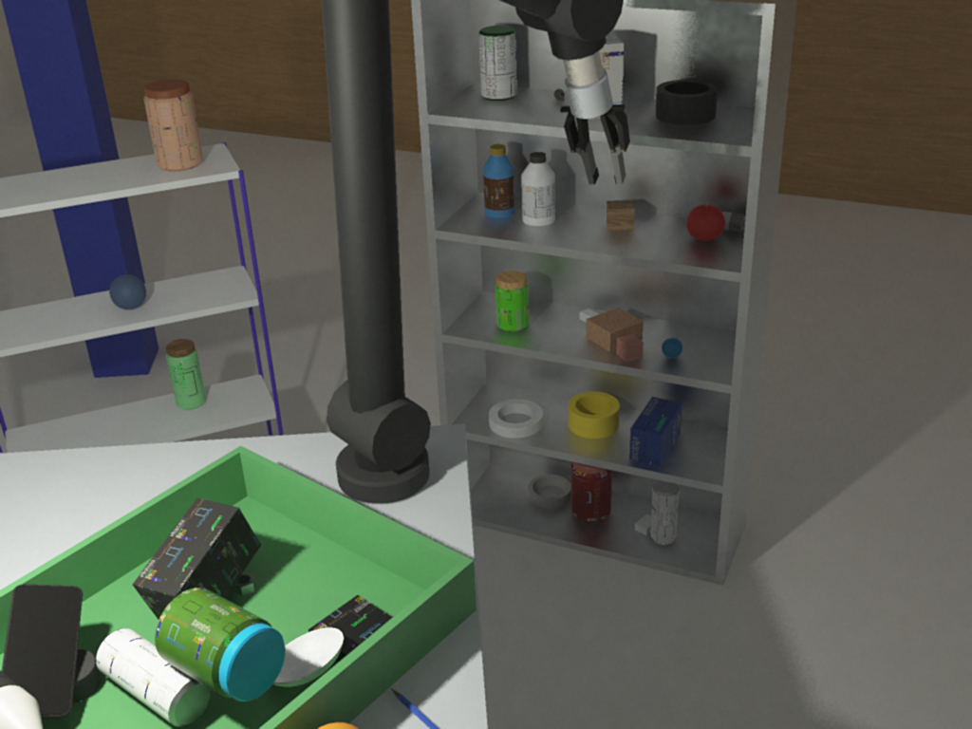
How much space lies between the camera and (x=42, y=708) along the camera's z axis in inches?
45.84

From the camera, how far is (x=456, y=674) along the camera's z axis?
4.042ft

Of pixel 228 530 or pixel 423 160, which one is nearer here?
pixel 228 530

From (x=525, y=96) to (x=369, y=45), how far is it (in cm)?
87.6

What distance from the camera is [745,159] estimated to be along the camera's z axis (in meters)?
2.03

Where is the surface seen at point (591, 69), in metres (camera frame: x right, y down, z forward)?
(0.140, -0.391, 1.495)

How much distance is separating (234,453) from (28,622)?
13.95 inches

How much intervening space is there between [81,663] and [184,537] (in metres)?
0.17

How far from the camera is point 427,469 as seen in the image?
153.3cm

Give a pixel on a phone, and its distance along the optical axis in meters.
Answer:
(44, 644), 1.206 meters

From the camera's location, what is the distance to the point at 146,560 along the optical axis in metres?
1.41

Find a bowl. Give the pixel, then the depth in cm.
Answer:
(309, 657), 124.0 cm

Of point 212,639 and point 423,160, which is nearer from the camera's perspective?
point 212,639

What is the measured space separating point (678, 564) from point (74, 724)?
1374mm

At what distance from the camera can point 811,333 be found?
10.267 ft

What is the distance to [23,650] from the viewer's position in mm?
1195

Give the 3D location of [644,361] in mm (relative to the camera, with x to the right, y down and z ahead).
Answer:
(296, -6, 2113)

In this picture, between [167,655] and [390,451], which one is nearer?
[167,655]

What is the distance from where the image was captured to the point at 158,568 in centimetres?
128.0
